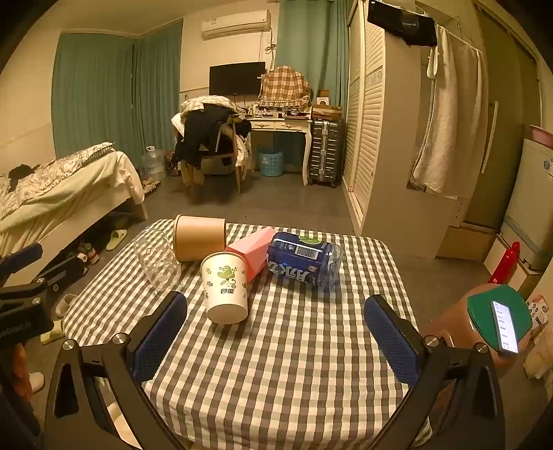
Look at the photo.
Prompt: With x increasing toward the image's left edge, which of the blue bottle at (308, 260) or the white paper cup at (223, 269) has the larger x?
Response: the white paper cup

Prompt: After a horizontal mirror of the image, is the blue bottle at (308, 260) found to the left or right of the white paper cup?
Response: left

